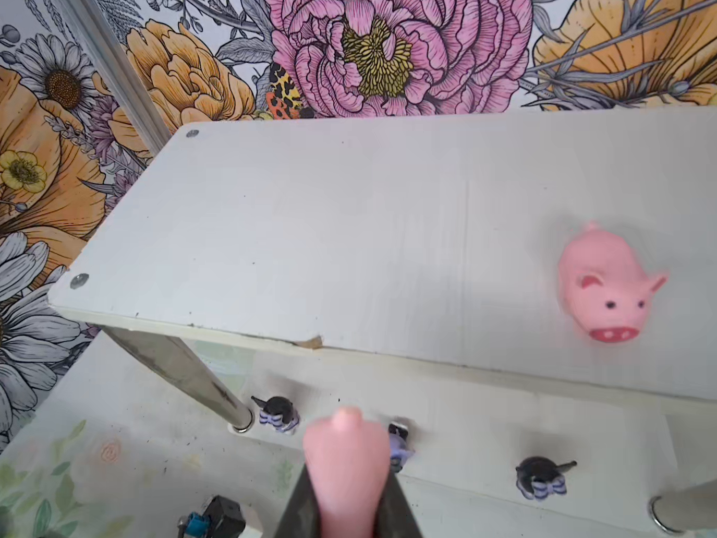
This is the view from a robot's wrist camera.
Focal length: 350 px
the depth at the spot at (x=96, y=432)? Approximately 52.9 centimeters.
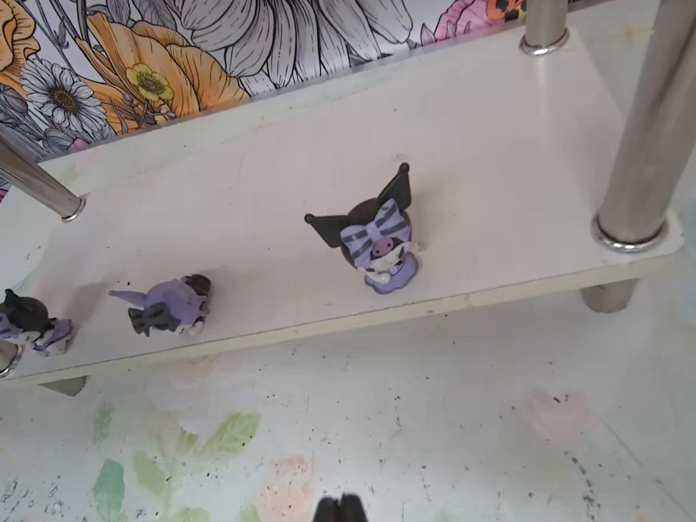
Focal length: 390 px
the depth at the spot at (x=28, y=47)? Approximately 56.4 centimeters.
